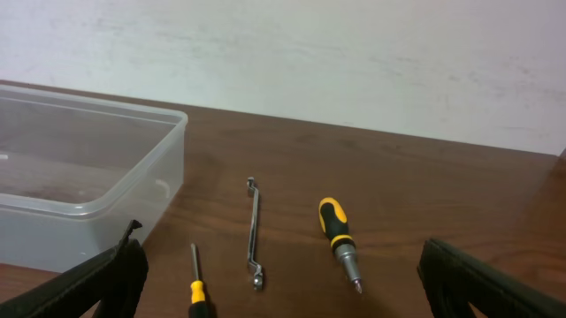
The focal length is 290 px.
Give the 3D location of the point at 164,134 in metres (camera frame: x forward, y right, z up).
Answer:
(0.331, -0.134, 0.027)

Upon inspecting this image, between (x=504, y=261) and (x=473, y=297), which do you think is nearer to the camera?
(x=473, y=297)

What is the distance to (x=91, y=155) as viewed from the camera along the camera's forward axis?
381 mm

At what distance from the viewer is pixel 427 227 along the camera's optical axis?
370mm

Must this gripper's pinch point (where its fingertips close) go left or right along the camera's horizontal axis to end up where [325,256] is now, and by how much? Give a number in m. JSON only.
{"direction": "right", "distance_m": 0.050}

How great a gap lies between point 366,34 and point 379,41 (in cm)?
2.7

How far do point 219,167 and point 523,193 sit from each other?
49.3cm

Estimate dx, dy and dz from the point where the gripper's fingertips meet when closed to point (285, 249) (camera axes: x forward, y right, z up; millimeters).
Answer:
(221, 6, -66)

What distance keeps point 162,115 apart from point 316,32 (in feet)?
1.048

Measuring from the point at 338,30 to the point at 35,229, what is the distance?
0.491m

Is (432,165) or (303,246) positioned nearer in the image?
(303,246)

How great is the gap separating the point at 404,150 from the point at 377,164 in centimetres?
9.2

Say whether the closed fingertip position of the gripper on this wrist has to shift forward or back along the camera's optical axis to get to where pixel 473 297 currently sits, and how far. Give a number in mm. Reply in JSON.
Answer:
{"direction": "back", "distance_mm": 25}

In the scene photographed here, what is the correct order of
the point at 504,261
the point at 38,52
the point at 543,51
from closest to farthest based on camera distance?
1. the point at 504,261
2. the point at 543,51
3. the point at 38,52

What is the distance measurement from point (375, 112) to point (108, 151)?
467 millimetres

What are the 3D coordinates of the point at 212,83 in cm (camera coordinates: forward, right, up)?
(57.6, -13.6, 14.9)

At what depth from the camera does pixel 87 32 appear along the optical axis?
21.74 inches

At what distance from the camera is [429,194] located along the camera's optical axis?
0.432m

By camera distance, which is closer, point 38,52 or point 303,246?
point 303,246

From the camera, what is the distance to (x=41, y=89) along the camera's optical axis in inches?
24.08

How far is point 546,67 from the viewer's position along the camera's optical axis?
50.2 centimetres

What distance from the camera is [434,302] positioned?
0.087m

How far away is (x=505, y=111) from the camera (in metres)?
0.548

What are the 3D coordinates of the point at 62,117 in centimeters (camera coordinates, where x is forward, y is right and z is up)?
(34.0, -26.1, 4.9)

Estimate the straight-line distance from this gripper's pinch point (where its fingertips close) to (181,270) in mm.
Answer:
222

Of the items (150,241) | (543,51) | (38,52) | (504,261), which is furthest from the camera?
(38,52)

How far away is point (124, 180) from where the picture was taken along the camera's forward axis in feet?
0.812
